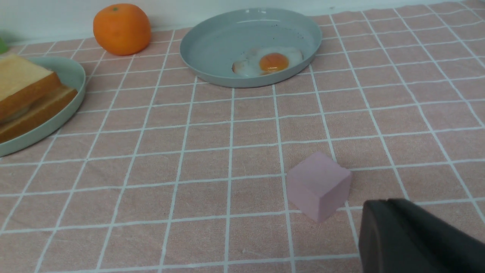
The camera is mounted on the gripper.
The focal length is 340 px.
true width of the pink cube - 2 in.
